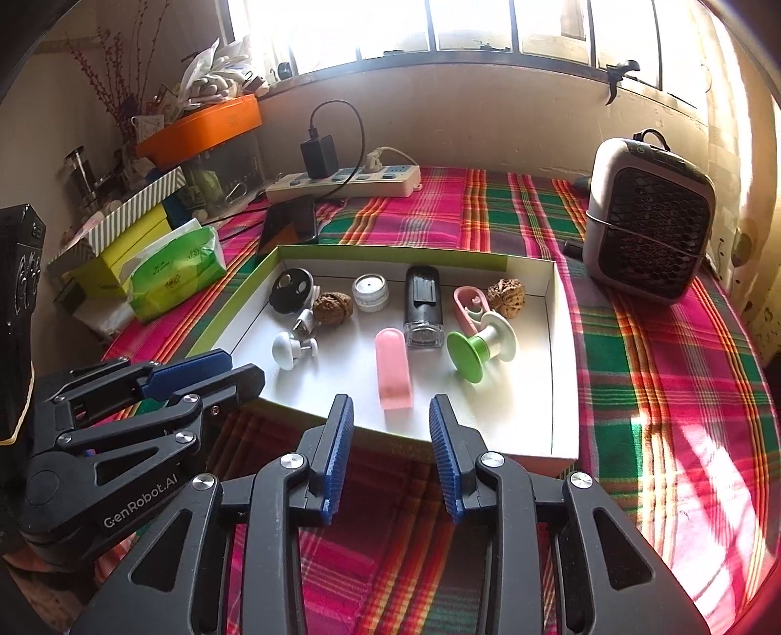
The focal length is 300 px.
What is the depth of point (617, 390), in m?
0.15
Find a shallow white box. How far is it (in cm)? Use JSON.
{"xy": [522, 406], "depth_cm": 16.1}
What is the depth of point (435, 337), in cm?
19.2
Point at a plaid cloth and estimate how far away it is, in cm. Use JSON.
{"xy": [400, 572], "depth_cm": 11.1}
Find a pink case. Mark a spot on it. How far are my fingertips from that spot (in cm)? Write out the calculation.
Where the fingertips would meet: pixel (390, 411), depth ≈ 12.9 cm
Pink case: pixel (394, 384), depth ≈ 16.0 cm
Forward = object depth - fingertip depth = 16.0 - 12.9 = 3.1 cm
Right of the fingertips ≈ 0.2 cm
Down from the fingertips ≈ -0.6 cm
Total distance = √(forward² + right² + down²) = √(3.1² + 0.2² + (-0.6)²) = 3.2 cm
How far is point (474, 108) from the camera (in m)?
0.40
